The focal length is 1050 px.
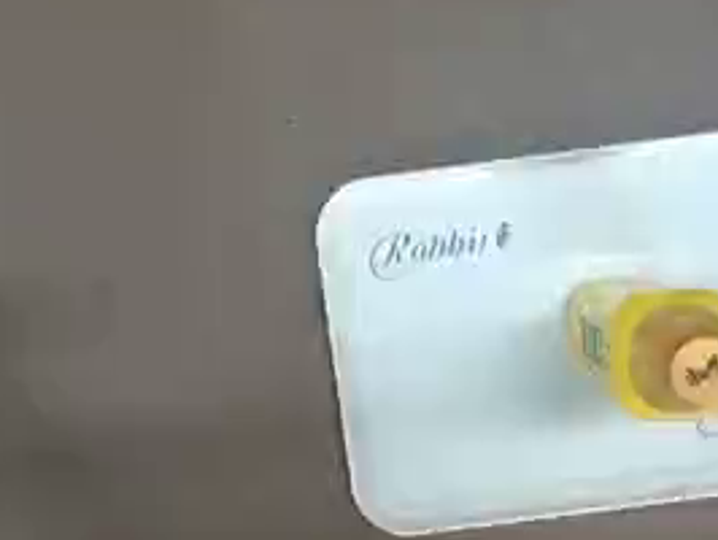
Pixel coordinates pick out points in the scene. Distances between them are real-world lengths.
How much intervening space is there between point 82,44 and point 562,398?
0.360 meters

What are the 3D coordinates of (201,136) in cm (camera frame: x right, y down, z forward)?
(-9.4, -7.9, 64.8)

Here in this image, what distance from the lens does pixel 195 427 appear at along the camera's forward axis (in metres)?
0.654

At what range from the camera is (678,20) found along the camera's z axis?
62.3 cm

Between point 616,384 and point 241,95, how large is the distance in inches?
11.82

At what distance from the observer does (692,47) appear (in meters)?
0.622

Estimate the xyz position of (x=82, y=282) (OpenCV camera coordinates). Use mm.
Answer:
(-168, 9, 657)

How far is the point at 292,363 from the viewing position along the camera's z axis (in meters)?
0.647

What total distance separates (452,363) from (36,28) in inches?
12.61

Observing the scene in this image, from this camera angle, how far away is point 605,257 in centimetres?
62.8

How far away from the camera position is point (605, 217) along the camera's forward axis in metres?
0.628

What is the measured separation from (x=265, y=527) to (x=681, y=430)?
266 millimetres

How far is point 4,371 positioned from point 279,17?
0.275 meters

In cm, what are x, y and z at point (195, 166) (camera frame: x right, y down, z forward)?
(-9.7, -6.1, 64.9)

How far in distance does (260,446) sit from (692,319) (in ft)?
1.016

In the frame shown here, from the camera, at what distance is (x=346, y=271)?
64.2 centimetres

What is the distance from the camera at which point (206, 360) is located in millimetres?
652

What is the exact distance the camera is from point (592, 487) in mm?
633
